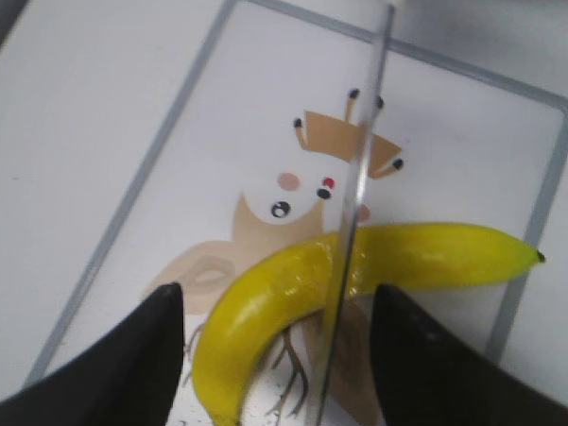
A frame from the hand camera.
How far in front of the tool tip does the banana sit along the approach axis, ignoring sideways offset? About 9.8 cm along the axis.
So if I just push forward from here, do I pass within 2 cm of the banana? No.
